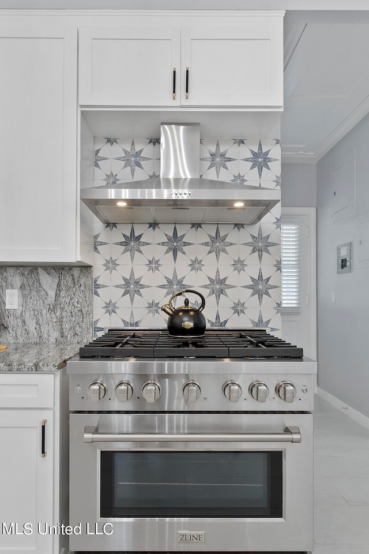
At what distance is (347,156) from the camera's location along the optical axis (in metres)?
3.94

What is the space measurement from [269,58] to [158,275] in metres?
1.23

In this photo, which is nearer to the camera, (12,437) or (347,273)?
(12,437)

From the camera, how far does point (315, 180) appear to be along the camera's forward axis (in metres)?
4.86

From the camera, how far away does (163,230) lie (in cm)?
236

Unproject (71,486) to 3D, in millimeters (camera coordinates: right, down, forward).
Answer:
(-415, 769, 1525)

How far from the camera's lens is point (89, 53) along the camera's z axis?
1.99 m

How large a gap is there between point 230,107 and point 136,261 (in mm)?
946

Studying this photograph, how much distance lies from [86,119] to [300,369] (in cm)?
157

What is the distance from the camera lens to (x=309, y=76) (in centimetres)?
303

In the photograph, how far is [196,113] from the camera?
2.04 meters

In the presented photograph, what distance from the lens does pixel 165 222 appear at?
2342 millimetres

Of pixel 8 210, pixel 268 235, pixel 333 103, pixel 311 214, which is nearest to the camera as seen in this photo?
pixel 8 210

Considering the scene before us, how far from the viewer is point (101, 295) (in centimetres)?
233

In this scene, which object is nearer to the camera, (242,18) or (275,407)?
(275,407)

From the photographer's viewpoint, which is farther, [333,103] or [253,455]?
[333,103]

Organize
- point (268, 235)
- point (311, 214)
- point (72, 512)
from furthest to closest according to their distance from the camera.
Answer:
1. point (311, 214)
2. point (268, 235)
3. point (72, 512)

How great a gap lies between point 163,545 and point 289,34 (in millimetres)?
2745

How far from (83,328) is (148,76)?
134cm

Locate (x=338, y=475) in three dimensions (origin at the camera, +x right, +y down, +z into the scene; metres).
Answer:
(0.96, 1.23, 2.57)

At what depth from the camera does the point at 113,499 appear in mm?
1533

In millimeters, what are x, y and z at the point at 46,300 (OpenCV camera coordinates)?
(-766, 133, 2301)

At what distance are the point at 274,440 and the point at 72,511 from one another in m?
0.79
